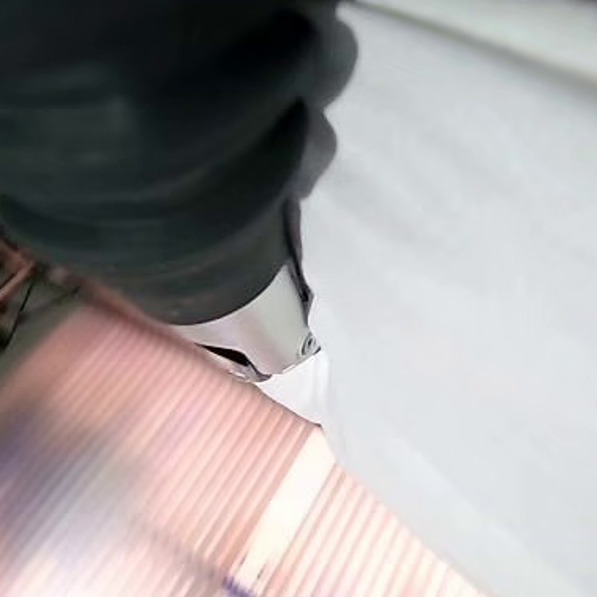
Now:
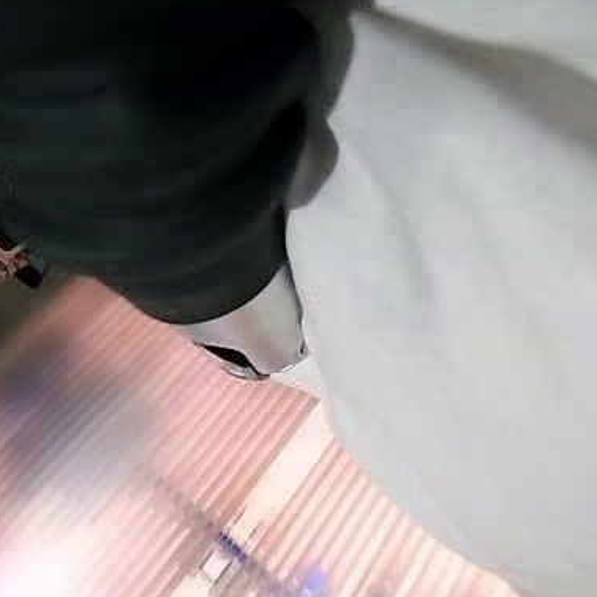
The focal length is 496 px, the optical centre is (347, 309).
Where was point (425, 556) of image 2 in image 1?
[438, 582]
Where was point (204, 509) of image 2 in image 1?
[205, 557]
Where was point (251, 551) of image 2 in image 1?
[260, 595]
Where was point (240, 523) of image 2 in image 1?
[244, 568]
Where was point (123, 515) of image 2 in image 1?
[122, 575]
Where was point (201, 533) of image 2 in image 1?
[205, 581]
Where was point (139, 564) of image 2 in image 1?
out of view
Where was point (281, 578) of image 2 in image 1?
out of view
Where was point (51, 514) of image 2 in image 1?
[45, 582]
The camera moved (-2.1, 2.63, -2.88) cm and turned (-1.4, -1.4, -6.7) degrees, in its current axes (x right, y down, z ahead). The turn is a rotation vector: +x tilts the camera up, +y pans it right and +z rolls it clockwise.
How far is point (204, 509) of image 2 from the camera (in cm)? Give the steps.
Match in image 1: (205, 557)
Lens distortion: small
Without the rotation = (205, 557) rotated by (1.4, 1.4, 6.7) degrees = (193, 523)
Parallax in y = 523 - 509 = 14 px
Pixels from centre = 523 - 309 = 214 px
Depth = (focal length · move down - pixels from centre · move ahead) / parallax = (496 · 2.63 - 214 · (-2.88)) / 14 = (1304.48 - (-616.32)) / 14 = 1920.8 / 14 = 137.2 cm
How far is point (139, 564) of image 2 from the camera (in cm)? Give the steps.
Match in image 1: out of view, so can't triangulate
Depth ≈ 129.8 cm
